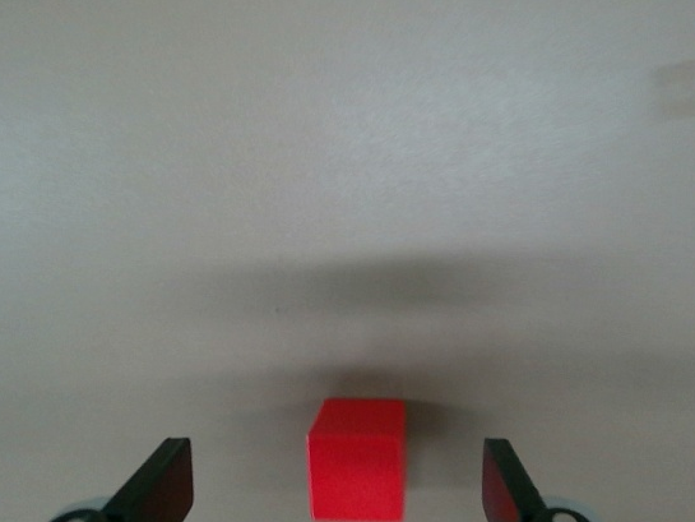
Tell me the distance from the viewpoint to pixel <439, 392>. Roughly 11.2 inches.
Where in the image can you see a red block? <356, 479>
